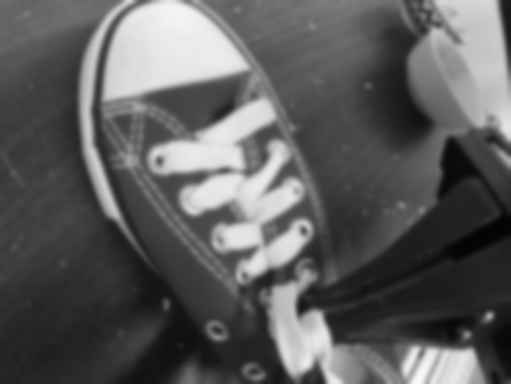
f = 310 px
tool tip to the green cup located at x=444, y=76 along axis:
20.0 cm
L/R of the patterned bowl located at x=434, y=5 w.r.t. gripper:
Right
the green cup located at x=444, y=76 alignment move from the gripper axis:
Right 12.7 cm / up 10.1 cm
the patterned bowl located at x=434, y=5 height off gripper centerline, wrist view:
Up 19.0 cm
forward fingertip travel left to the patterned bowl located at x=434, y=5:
28.2 cm
